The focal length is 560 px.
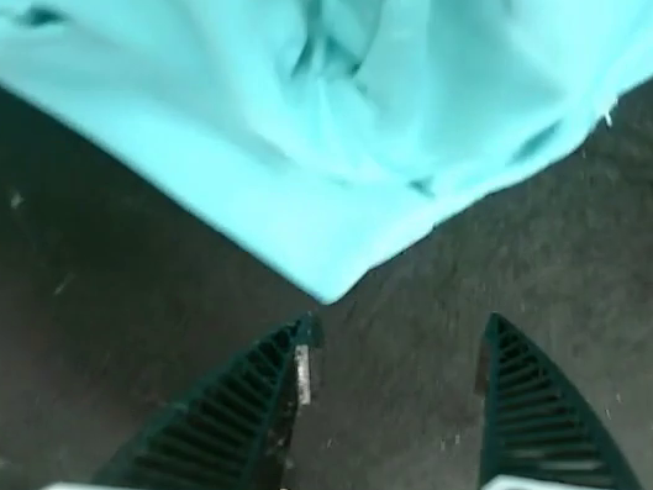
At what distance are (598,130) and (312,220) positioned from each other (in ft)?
0.271

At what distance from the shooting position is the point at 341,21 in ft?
0.423

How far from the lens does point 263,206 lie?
17.0 cm

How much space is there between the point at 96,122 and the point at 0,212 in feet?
0.174

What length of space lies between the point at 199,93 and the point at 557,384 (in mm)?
111

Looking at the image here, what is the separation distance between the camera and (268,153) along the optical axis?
6.24 inches

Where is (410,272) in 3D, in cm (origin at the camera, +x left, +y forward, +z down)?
(-2.7, 18.1, 0.9)

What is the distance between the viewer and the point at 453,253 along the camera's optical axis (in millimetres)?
175

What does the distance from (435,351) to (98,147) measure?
0.425ft

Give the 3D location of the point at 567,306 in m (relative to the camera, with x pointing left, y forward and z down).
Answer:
(-0.079, 0.183, 0.020)

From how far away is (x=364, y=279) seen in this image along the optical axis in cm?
18.4

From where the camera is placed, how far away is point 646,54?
132mm

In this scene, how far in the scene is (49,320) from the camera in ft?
0.689

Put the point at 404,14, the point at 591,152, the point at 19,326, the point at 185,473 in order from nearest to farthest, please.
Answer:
the point at 185,473 → the point at 404,14 → the point at 591,152 → the point at 19,326

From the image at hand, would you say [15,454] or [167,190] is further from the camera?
[15,454]

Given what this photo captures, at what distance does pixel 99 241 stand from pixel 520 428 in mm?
145

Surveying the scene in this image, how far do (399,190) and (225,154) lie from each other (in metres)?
0.051

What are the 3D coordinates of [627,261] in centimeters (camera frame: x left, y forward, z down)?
(-9.2, 17.0, 0.5)

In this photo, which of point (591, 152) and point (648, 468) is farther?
point (648, 468)

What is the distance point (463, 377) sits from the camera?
8.13 inches

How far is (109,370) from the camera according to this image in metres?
0.223

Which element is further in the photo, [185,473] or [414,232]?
[414,232]

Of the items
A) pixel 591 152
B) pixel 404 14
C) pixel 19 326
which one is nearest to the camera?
pixel 404 14
